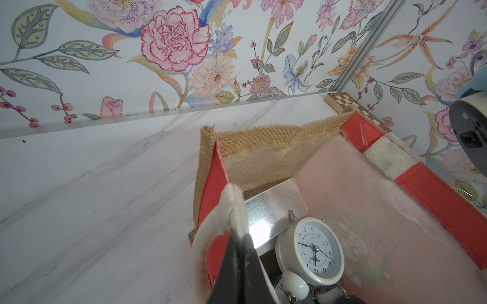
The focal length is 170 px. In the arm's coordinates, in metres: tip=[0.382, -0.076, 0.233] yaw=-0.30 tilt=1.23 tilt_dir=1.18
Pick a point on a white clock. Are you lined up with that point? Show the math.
White clock: pixel (308, 247)
Spot straight below the gripper: (207, 289)
Error right in the image ≈ 0.117 m
Error up in the image ≈ 0.034 m
Image right, in the arm's axes = (cos(yaw), sin(yaw)) = (cos(-0.30), sin(-0.30)) = (0.955, -0.296)
Image up, in the arm's axes = (-sin(yaw), cos(yaw)) = (0.296, 0.955)
Move = error right · image right + error up · image up = 0.117 · (0.955, -0.296) + 0.034 · (0.296, 0.955) = (0.122, -0.002) m
Goal = tip + move = (0.382, -0.076) + (0.122, -0.002) = (0.504, -0.078) m
Distance to move = √(0.122² + (-0.002)²) = 0.122 m
Lined up (within 0.02 m)? 0.122 ≥ 0.02, so no
